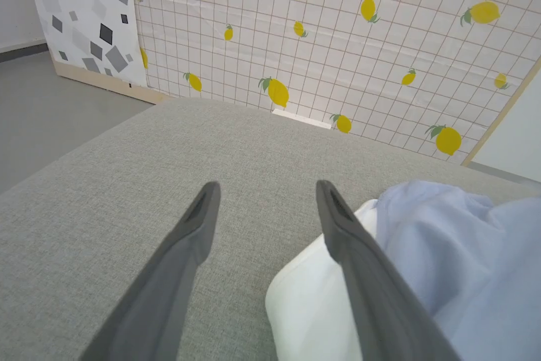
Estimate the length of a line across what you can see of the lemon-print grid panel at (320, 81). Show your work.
True span ≈ 129.6 cm
Edge pixels: (148, 81), (522, 81)
Span in the image = 522 - 148 = 374 px
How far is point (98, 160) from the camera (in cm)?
26.8
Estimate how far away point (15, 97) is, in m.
1.045
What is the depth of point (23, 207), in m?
0.209
